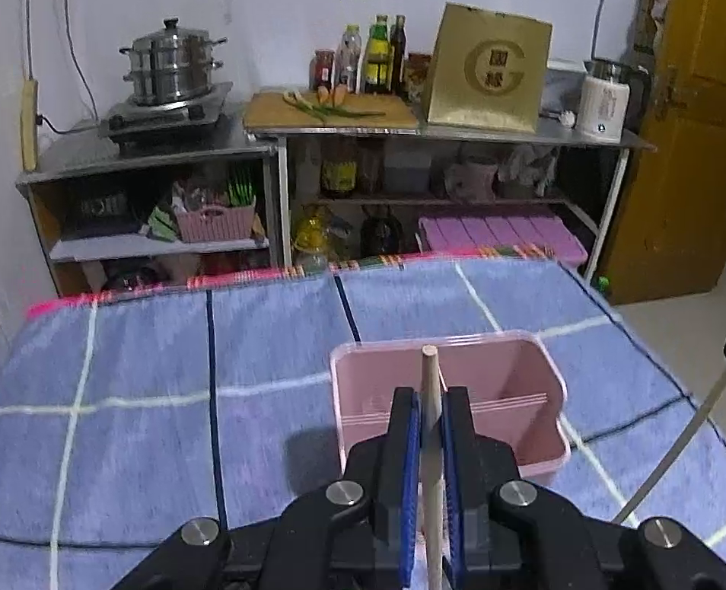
<question>Not the pixel distance, the real one: how far is the spot at pixel <213, 173> from the spot at pixel <556, 56> (cm)?</question>
<answer>125.2</answer>
<question>Not the pixel distance, the real one: how far is the spot at pixel <670, 33> from the spot at pixel <397, 213> (cm)?</question>
<answer>113.3</answer>
<question>Not the pixel distance, the real one: how far is the spot at pixel <115, 309> from the spot at pixel <212, 89> (cm)?</question>
<answer>89.0</answer>
